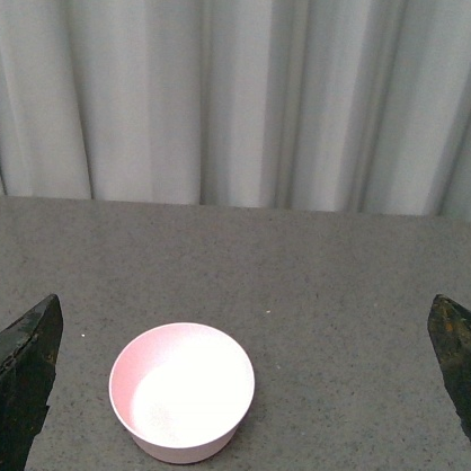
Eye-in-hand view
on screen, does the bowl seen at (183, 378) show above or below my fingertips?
The bowl seen at (183, 378) appears below the fingertips in the frame.
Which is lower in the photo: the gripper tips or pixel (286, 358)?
Pixel (286, 358) is lower in the photo.
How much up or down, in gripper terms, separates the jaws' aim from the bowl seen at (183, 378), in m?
0.289 m down in the tool frame.
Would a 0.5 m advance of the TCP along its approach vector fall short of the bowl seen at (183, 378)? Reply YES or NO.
NO.
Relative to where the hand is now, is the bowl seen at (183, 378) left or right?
Pretty sure it's left.
